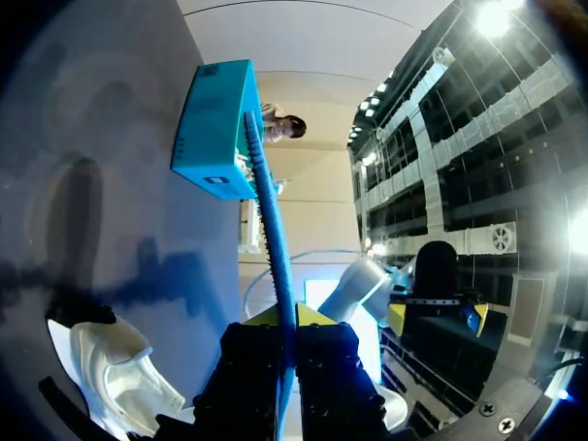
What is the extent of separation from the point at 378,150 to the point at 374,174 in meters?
0.85

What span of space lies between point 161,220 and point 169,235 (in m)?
0.04

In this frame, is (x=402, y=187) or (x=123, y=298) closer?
(x=123, y=298)

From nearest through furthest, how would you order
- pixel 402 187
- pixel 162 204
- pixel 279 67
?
pixel 162 204, pixel 279 67, pixel 402 187

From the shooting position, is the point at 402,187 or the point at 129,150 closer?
the point at 129,150

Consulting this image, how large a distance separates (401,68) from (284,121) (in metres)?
4.94

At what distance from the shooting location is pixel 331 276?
2260 mm

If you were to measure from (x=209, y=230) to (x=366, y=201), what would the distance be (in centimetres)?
683.7

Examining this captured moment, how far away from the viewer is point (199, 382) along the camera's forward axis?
39.1 centimetres

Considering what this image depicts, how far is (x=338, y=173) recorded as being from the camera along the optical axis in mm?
2748

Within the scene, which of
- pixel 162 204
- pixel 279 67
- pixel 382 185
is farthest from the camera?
pixel 382 185

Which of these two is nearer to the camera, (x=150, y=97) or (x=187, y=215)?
(x=150, y=97)

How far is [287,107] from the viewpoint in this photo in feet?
7.15

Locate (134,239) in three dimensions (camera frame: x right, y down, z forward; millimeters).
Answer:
(-249, 29, 249)

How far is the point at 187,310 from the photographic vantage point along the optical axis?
0.42m

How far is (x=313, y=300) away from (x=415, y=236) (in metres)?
4.10

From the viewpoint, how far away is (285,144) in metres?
2.76

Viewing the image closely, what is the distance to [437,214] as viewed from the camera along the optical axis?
3.85 meters

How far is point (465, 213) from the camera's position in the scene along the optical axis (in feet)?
10.44

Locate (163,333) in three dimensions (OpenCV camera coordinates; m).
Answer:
(-0.256, 0.221, 0.297)

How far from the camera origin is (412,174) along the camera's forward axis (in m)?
4.61

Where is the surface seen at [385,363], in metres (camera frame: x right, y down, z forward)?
(2.911, 4.503, 4.821)

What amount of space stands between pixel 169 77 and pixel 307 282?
5.907 ft
